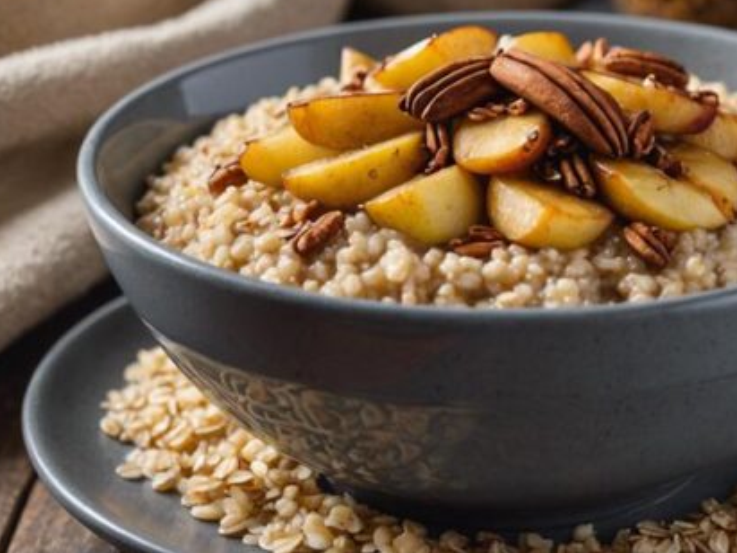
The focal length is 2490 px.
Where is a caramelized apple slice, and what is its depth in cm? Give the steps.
Position in the image: (359, 173)
Edges: (289, 191), (427, 153)
Size in pixels = √((427 - 289)² + (191 - 153)²) = 143 px
Actual size ≈ 3.1 cm
Depth = focal length × actual size / size in pixels = 2490 × 3.1 / 143 = 54.0 cm
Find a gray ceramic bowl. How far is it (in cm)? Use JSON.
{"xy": [510, 365], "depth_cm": 50.2}
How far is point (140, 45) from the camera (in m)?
0.731
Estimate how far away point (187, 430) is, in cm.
58.7
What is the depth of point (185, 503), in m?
0.558
